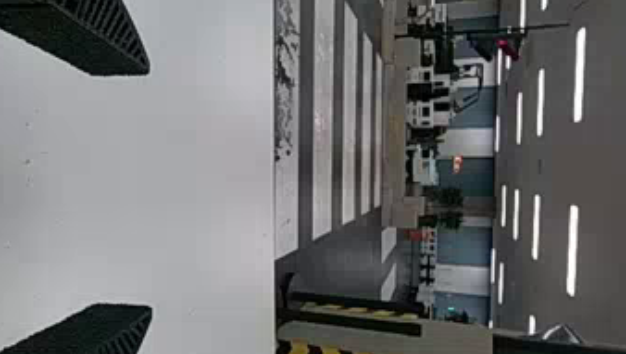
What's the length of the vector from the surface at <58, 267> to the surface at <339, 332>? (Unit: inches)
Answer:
Approximately 98.2 inches.
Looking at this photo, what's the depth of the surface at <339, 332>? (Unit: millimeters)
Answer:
Approximately 2555 millimeters.
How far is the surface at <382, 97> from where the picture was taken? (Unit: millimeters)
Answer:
Approximately 6379 millimeters.
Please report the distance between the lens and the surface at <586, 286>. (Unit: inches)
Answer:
Approximately 200.5 inches.
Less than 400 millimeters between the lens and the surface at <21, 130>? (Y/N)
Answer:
Y.
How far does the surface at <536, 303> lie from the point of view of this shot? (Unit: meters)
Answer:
Approximately 7.557 meters.
